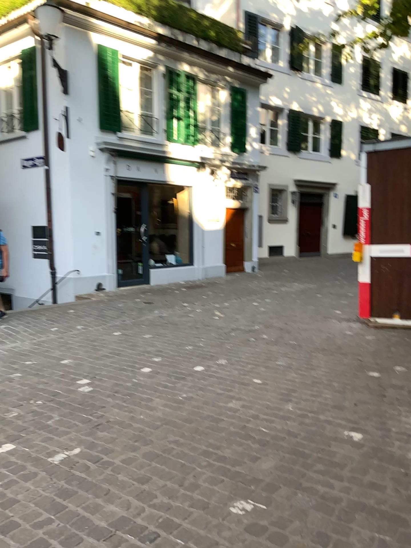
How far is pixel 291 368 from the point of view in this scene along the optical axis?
4.27 meters

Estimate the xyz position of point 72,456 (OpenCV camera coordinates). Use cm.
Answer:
(-77, 110, 268)

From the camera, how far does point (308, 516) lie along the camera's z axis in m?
2.09

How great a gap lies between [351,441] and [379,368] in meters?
1.62

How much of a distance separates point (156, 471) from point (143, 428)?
1.93ft

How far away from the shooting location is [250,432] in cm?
295

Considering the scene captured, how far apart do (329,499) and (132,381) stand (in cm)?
224

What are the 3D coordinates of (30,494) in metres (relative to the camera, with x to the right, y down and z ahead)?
(-0.88, 1.14, 2.29)

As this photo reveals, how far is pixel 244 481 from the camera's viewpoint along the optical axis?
2.37m

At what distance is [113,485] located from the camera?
7.70ft

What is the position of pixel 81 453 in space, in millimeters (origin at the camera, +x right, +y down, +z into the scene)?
(-729, 1099, 2699)

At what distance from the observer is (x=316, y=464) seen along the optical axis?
8.27ft

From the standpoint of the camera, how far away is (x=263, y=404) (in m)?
3.42

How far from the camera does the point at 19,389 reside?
3.93 m

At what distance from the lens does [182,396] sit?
3.65 m
